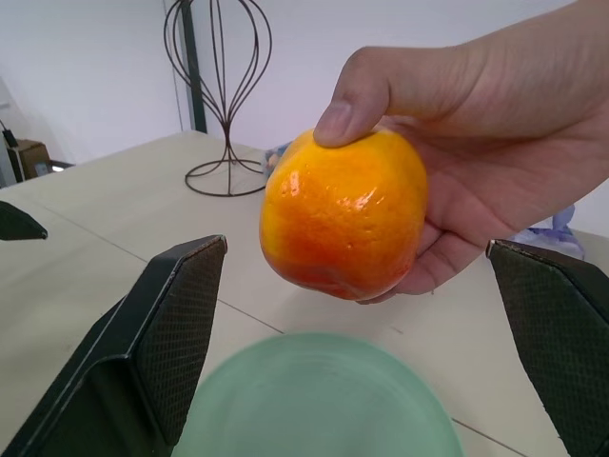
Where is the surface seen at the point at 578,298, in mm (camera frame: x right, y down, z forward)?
(51, 13, 68)

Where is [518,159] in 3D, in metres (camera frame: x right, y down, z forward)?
(0.085, -0.026, 0.144)

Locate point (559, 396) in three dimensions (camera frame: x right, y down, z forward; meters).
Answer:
(0.051, 0.033, 0.073)

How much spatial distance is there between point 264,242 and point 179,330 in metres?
0.057

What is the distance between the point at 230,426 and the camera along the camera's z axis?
0.272 meters

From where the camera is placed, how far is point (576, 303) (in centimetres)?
6.8

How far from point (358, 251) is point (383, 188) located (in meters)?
0.020

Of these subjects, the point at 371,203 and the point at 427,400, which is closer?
the point at 371,203

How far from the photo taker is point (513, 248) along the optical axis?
0.092 metres

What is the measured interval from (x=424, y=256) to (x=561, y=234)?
393 mm

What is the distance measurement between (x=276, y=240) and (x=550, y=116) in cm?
9.9

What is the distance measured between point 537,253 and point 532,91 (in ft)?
0.203

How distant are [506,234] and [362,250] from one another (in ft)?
0.271

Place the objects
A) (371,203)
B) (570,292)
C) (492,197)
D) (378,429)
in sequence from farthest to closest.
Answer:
(378,429) > (492,197) > (371,203) > (570,292)

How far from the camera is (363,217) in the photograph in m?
0.108

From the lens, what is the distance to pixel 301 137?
12.8 cm

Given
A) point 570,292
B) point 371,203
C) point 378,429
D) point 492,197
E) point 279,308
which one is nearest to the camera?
point 570,292

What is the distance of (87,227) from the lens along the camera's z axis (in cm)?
52.8

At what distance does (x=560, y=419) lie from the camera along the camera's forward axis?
0.073m

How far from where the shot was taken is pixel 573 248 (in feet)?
1.493

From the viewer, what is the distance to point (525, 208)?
148 mm

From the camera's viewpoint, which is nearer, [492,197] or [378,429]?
[492,197]

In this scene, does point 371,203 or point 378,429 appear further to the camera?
point 378,429
